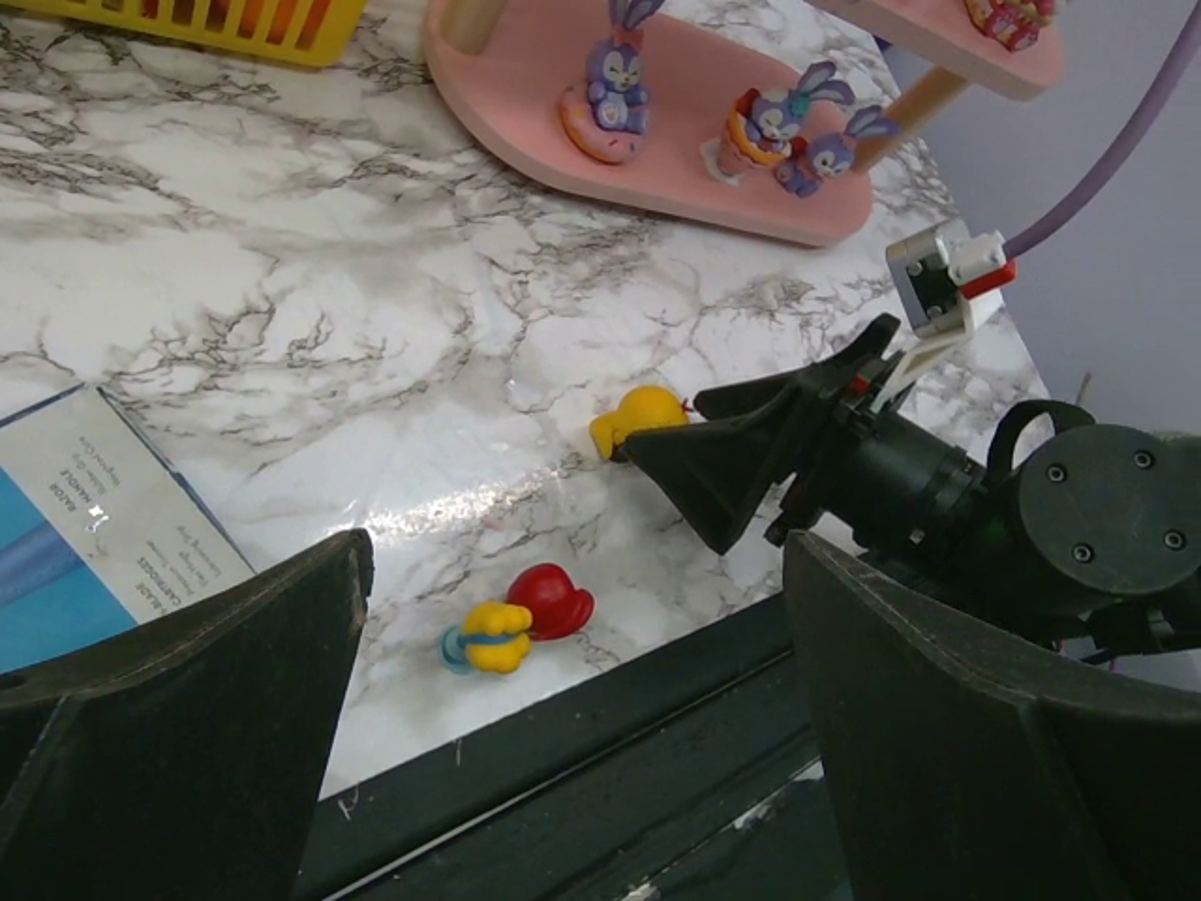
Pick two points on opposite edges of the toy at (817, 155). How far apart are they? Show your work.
Actual size: about 8.7 cm
Opposite edges: (778, 182), (883, 112)
Apparent size = sqrt((883 - 778)^2 + (182 - 112)^2) = 126 px
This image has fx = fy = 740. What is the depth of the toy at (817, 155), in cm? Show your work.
Depth = focal length * actual size / apparent size = 740 * 8.7 / 126 = 51.1 cm
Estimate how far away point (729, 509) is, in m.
0.349
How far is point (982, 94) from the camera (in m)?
0.781
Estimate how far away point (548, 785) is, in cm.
35.4
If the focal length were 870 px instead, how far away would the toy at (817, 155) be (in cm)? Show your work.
Depth = focal length * actual size / apparent size = 870 * 8.7 / 126 = 60.1 cm
